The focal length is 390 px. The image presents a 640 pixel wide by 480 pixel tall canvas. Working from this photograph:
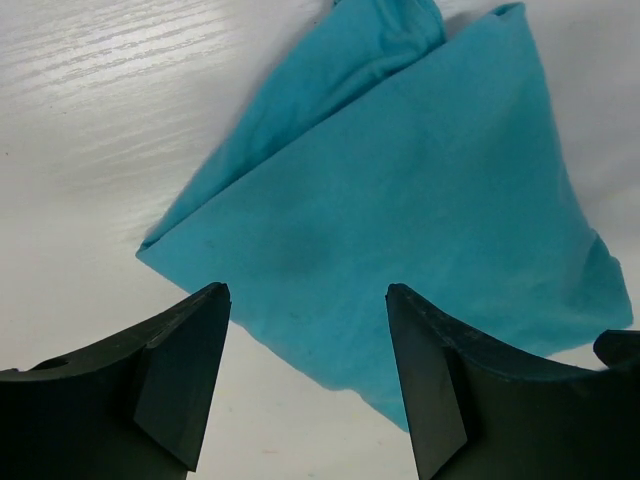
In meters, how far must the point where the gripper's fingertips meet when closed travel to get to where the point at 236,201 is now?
0.067

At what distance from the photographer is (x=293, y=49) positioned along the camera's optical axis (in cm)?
16.5

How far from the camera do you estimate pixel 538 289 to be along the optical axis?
0.743 ft

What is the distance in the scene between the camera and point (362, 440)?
340mm

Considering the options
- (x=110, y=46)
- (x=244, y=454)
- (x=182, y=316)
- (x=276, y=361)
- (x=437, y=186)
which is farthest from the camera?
(x=244, y=454)

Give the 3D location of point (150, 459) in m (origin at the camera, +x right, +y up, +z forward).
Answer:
(-0.037, -0.046, 0.082)

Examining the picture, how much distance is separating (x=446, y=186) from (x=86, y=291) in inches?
8.24

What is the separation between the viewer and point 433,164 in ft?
0.633

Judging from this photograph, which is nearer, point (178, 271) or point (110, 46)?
point (110, 46)

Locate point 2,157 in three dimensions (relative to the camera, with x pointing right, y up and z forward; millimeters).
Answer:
(-151, 41, 182)

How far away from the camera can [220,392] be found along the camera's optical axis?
0.283 meters

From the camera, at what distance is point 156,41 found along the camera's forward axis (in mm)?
167

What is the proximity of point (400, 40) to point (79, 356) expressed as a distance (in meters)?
0.160

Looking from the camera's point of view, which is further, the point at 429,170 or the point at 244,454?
the point at 244,454

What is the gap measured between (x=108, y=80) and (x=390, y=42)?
0.409 feet

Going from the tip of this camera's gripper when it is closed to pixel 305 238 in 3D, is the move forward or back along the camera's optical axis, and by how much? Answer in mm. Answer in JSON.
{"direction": "forward", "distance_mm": 54}

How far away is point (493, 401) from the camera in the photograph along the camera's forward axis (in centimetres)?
5.8

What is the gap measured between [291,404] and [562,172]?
241 millimetres

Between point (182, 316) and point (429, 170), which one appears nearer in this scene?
point (182, 316)

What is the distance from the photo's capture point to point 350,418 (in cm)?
32.2

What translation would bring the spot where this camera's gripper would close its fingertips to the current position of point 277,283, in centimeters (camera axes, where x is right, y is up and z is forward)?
(-1.9, -0.4, 6.4)

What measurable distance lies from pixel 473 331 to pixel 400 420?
0.645 ft

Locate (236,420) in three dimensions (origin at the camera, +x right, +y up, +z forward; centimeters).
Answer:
(-6.7, -13.5, 30.1)

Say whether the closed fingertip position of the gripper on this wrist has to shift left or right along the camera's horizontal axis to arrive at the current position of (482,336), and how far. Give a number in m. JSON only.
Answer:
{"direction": "right", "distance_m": 0.043}

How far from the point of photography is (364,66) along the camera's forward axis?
16.8 cm

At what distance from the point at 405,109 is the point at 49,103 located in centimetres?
16.0

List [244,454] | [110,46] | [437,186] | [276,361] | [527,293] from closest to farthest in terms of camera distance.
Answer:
[110,46], [437,186], [527,293], [276,361], [244,454]
